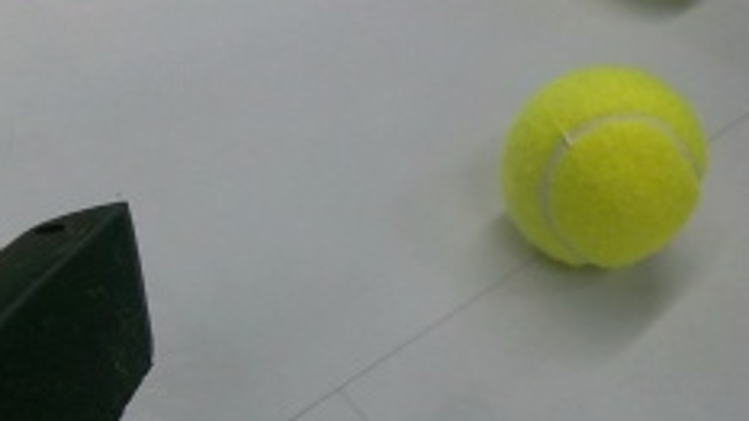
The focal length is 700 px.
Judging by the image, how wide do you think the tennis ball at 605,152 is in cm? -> about 6.2cm
